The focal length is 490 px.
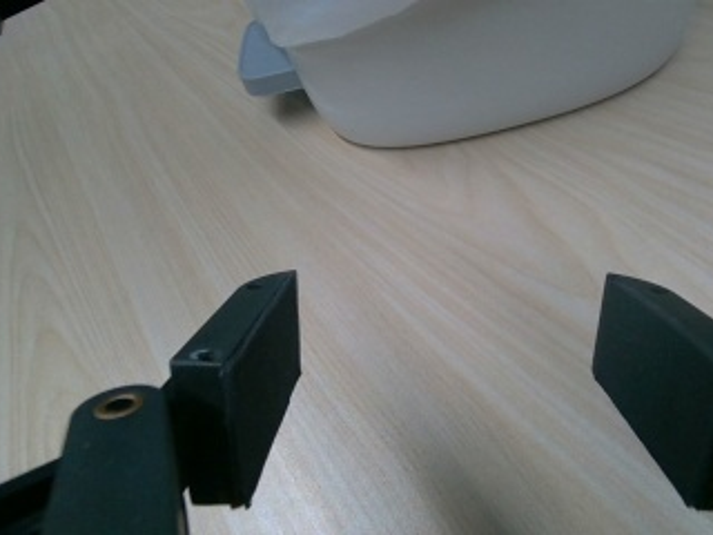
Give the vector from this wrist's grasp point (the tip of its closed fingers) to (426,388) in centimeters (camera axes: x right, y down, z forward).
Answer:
(0.3, 3.1, 3.8)

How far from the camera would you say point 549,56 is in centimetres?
18.0

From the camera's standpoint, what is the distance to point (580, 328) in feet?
0.48

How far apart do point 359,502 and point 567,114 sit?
17.5 cm

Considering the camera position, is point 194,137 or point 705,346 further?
point 194,137

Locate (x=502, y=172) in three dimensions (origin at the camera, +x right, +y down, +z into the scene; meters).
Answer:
(0.060, -0.039, 0.194)

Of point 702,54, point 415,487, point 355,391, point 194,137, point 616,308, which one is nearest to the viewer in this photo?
point 616,308

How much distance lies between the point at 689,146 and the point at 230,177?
0.663ft

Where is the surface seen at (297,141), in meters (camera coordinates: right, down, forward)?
(-0.029, -0.063, 0.247)

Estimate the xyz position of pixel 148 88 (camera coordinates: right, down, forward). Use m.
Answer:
(-0.136, -0.118, 0.331)

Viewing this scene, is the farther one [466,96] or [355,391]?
[466,96]

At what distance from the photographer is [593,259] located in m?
0.16

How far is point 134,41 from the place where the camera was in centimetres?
38.7

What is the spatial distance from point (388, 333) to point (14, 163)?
281mm

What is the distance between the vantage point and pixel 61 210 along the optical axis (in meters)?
0.27

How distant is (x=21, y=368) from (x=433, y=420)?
0.17 m

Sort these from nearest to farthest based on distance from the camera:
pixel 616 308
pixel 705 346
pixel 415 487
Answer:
pixel 705 346
pixel 616 308
pixel 415 487

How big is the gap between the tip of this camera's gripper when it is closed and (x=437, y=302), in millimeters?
56

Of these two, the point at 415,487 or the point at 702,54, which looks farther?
the point at 702,54

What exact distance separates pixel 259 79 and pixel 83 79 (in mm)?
206

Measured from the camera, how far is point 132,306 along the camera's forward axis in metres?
0.21

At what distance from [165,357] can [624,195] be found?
181 mm

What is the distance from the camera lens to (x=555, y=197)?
0.587ft

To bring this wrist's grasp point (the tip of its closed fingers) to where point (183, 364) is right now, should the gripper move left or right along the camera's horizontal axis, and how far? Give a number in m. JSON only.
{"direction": "left", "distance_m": 0.042}

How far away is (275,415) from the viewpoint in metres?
0.09

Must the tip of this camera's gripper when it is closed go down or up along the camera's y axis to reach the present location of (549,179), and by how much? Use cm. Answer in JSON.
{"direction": "up", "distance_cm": 4.1}

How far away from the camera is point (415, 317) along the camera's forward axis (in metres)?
0.17
